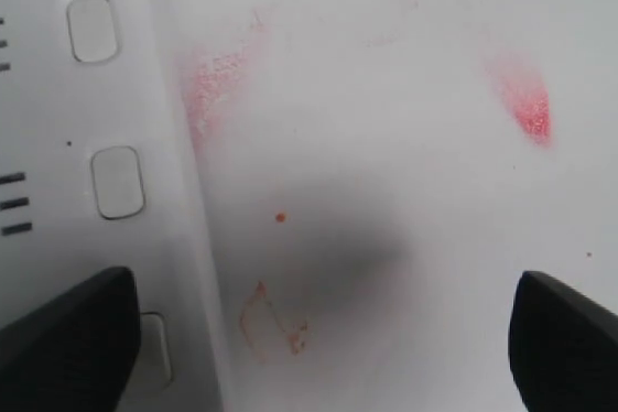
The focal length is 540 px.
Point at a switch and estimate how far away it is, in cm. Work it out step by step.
Position in the image: (115, 165)
Edges: (111, 148), (123, 218)
Span in pixels = √((123 - 111)² + (218 - 148)²) = 71 px
Actual span ≈ 1.8 cm
Depth = focal length · actual span / span in pixels = 540 · 1.8 / 71 = 13.7 cm
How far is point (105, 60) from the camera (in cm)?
14.2
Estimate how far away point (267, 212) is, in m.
0.168
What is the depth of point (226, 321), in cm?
16.1
